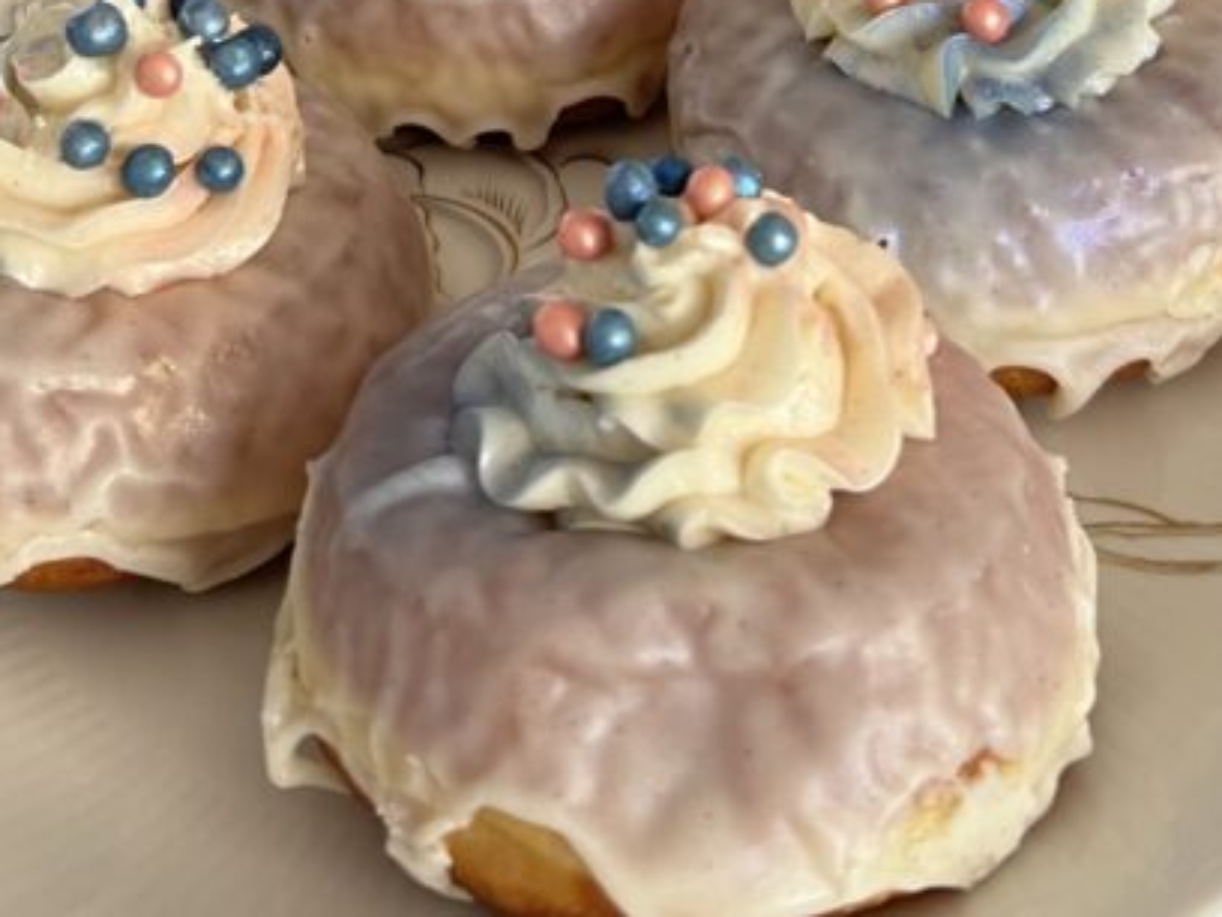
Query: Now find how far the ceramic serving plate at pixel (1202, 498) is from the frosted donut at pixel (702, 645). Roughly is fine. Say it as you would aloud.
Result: Eight centimetres
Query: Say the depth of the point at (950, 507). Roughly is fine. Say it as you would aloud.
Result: Forty-five centimetres
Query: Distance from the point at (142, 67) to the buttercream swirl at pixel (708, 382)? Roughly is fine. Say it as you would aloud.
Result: Nine centimetres
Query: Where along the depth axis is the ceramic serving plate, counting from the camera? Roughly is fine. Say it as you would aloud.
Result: Forty-nine centimetres
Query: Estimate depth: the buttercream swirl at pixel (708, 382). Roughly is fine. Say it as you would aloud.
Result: Forty-four centimetres
